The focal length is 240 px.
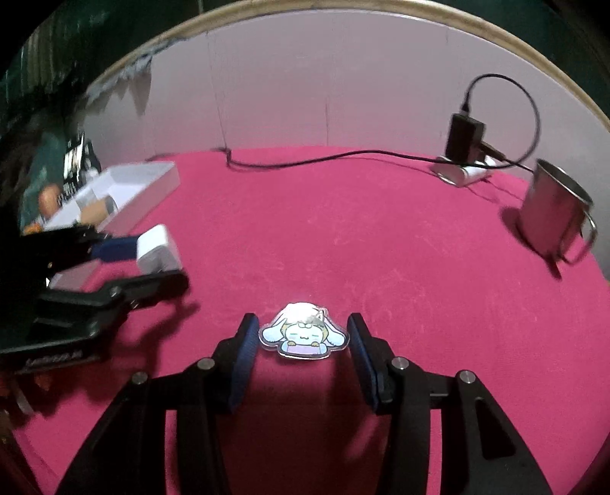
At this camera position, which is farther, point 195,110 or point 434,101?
point 195,110

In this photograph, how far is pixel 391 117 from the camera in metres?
0.307

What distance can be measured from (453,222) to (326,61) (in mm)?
292

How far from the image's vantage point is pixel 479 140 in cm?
21.5

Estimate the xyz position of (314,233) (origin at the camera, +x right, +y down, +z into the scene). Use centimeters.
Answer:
(1.1, -2.1, 20.9)

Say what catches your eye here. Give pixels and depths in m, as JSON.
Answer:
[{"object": "flat cartoon-dog charm", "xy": [304, 336], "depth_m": 0.108}]

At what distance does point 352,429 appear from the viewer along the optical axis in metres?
0.098

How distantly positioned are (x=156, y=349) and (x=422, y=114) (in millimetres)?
446

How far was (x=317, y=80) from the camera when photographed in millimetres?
288

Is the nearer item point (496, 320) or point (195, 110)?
point (496, 320)

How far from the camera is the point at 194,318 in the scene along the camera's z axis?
155mm

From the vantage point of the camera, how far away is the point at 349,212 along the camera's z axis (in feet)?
0.745

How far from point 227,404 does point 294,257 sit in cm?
13.7

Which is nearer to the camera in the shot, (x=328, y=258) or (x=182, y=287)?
(x=182, y=287)

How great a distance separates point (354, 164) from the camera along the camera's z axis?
0.305 m

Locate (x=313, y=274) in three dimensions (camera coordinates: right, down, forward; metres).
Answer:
(0.008, 0.013, 0.176)

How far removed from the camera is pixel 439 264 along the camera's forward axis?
171 mm

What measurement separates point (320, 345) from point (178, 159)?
18.25 inches
